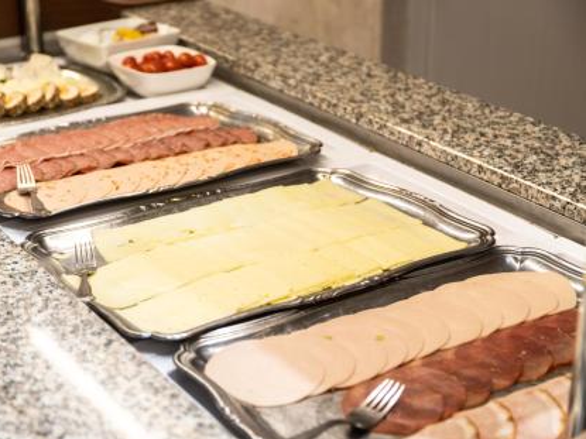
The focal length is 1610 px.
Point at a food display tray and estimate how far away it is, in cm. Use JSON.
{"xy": [180, 202], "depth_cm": 204.6}
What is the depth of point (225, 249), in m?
1.899
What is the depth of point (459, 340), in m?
1.684
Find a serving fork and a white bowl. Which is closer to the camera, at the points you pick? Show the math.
Serving fork: at (352, 419), depth ≈ 154.1 cm
White bowl: at (100, 51), depth ≈ 255.2 cm
Depths: 154.1 < 255.2
Closer to the camera: serving fork
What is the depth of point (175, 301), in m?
1.772
